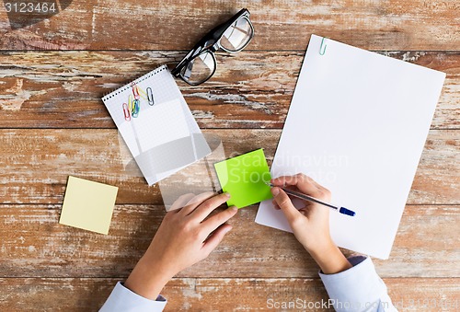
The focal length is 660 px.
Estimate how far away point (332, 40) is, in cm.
100.1
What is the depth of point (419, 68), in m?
1.004
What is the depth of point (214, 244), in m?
0.993
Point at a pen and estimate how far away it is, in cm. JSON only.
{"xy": [315, 201], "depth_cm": 97.2}
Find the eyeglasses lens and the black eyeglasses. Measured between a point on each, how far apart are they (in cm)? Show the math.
Eyeglasses lens: pixel (199, 68), depth ≈ 99.6 cm
Black eyeglasses: pixel (211, 44), depth ≈ 97.7 cm
Difference in the image plane ≈ 3.8 cm
Depth difference = 99.6 − 97.7 = 1.9 cm
Straight-line distance = √(difference in the image plane² + depth difference²) = √(3.8² + 1.9²) = 4.2 cm
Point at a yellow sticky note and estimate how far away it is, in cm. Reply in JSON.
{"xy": [88, 205], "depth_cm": 100.8}
